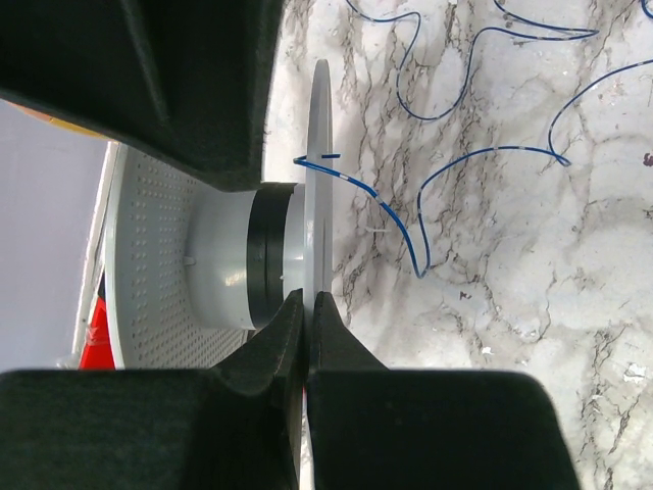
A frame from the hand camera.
nearer of point <561, 219> and point <31, 345>: point <561, 219>
point <267, 337> or point <200, 35> in front: point <200, 35>
distance camera to point <373, 276> (metres): 0.365
true distance point <200, 35> to point <31, 345> (metres): 0.724
estimated depth of point <478, 261> (metres): 0.317
range to point <526, 146> (metres): 0.294
